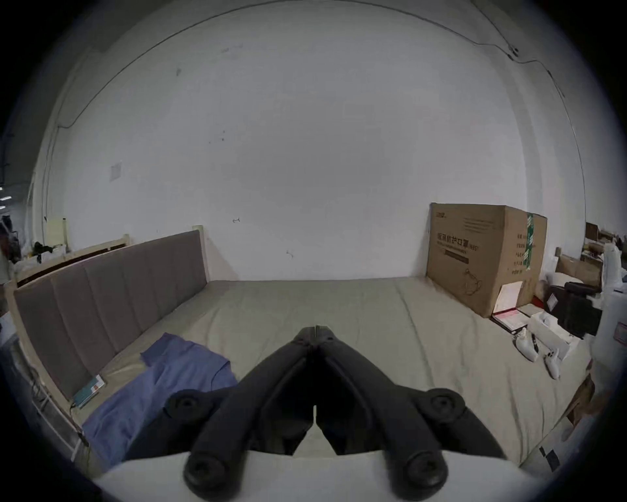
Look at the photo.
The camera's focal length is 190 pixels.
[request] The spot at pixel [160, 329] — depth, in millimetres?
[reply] around 561 mm
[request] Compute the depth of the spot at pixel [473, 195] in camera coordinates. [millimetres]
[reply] around 1004 mm
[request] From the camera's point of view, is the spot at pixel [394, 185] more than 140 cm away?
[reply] no
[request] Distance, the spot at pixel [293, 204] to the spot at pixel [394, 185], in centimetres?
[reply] around 62.9 cm
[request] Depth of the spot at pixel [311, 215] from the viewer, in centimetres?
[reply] around 107.3 cm
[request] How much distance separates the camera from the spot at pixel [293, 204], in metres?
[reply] around 1.059 m
